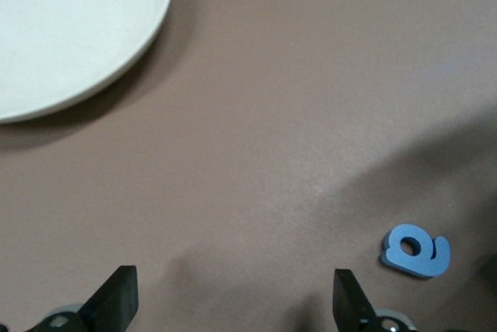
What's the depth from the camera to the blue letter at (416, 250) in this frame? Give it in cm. Approximately 17.9 cm.
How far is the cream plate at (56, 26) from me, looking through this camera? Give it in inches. The depth is 8.8 in.
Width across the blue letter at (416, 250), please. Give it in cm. Approximately 2.5 cm.
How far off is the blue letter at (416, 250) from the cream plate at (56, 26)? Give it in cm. Around 26.6 cm, point to point.
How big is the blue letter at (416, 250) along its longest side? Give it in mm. Roughly 35 mm.
